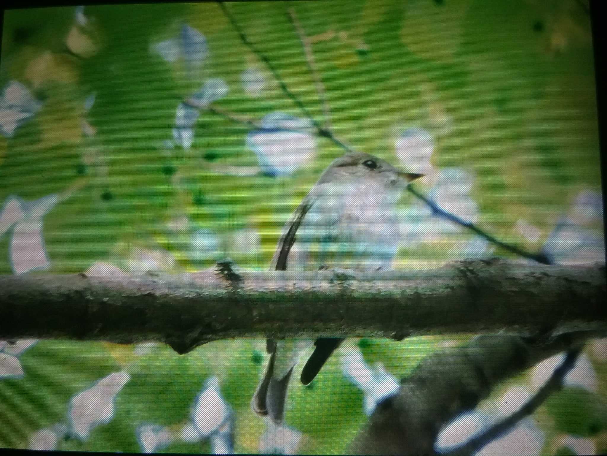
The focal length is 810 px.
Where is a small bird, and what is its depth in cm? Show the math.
Position in the image: (326, 244)
Opposite edges: (263, 414), (374, 157)
Size in the image = sqrt((374 - 263)^2 + (414 - 157)^2) = 280 px
True size ≈ 11.3 cm
Distance from the camera = focal length * true size / size in the image = 810 * 11.3 / 280 = 32.7 cm
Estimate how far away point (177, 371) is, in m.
0.323
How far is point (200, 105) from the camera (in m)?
0.345
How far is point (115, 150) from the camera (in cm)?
34.3
